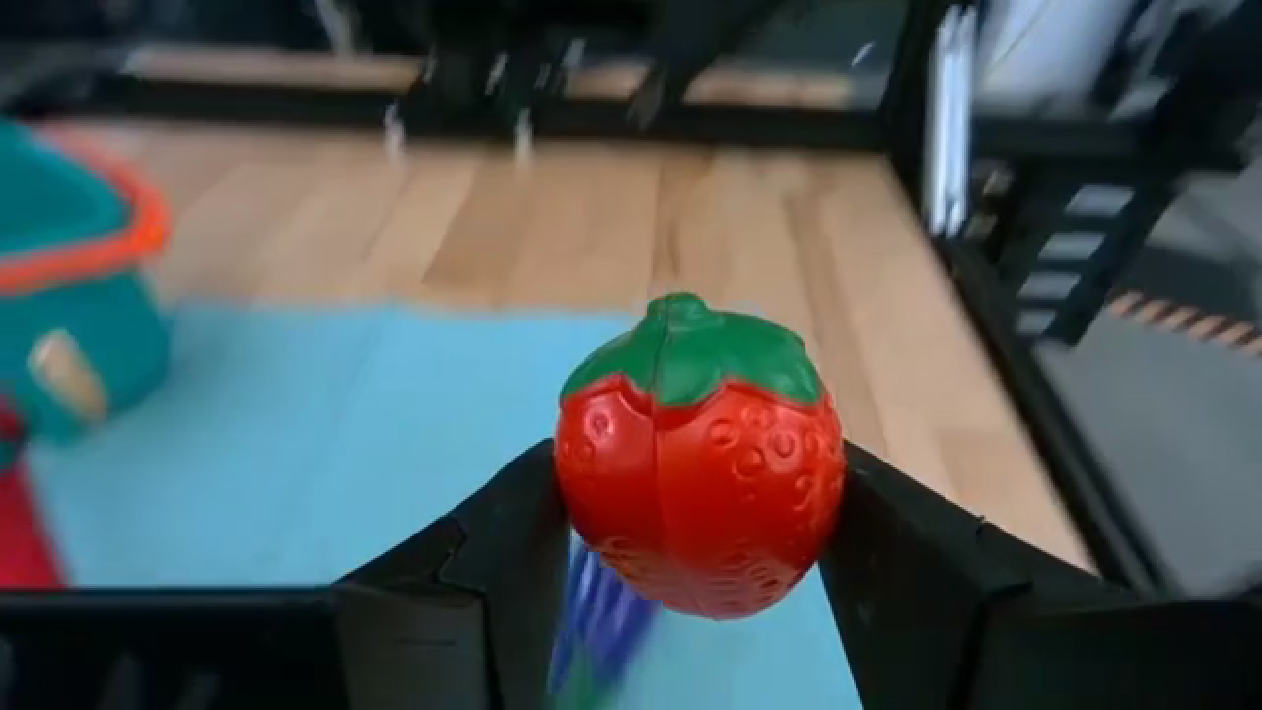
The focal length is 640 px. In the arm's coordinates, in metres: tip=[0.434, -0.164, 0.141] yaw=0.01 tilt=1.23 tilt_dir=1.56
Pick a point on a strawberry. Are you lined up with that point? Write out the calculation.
Strawberry: at (699, 458)
Spot straight below the gripper: (695, 474)
Error right in the picture ~ -0.004 m
Error up in the picture ~ -0.019 m (measured in the arm's xy plane; from this camera angle, the point appears above the landing spot)
Picture right, in the arm's axes = (cos(yaw), sin(yaw)) = (cos(0.01), sin(0.01)) = (1.000, 0.010)
Picture up, in the arm's axes = (-sin(yaw), cos(yaw)) = (-0.010, 1.000)
Move = error right * picture right + error up * picture up = -0.004 * (1.000, 0.010) + (-0.019) * (-0.010, 1.000) = (-0.004, -0.019) m
Goal = tip + move = (0.434, -0.164) + (-0.004, -0.019) = (0.430, -0.183) m
Distance to move = sqrt((-0.004)**2 + (-0.019)**2) = 0.019 m
Lined up (within 0.02 m)? 0.019 < 0.02, so yes
